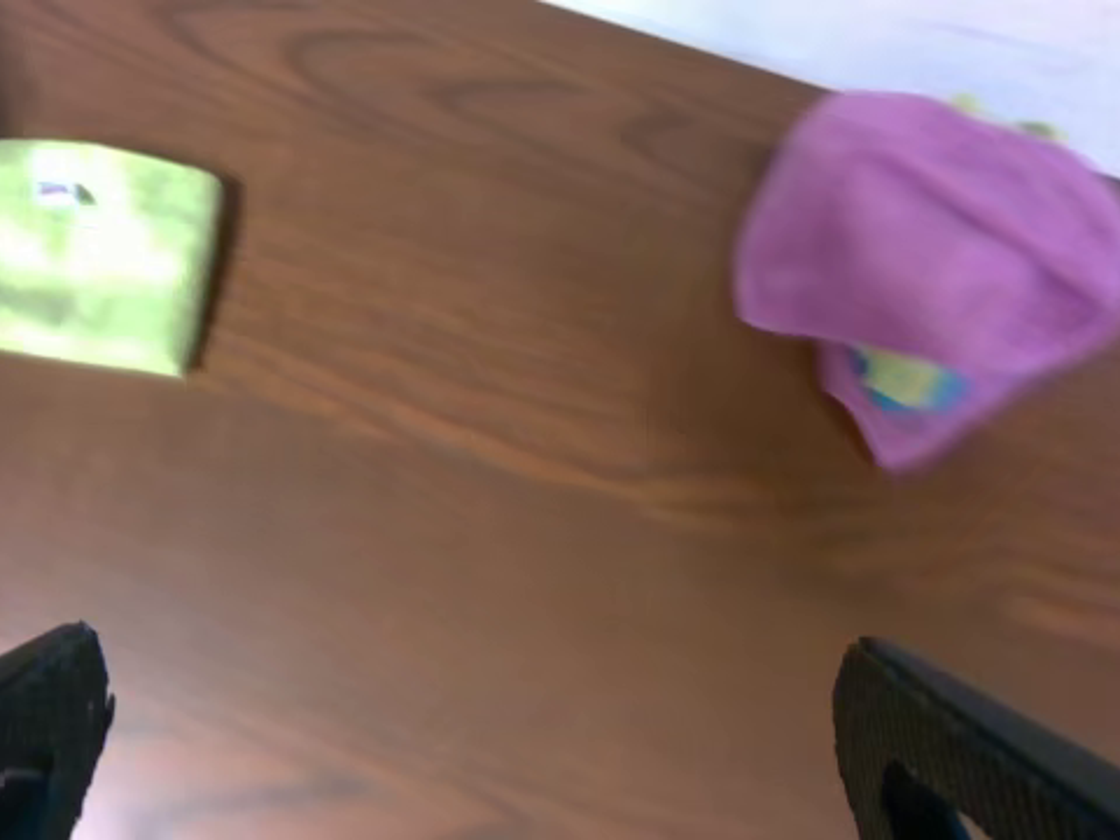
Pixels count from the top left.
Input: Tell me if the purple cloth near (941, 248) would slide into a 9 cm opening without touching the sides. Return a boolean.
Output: False
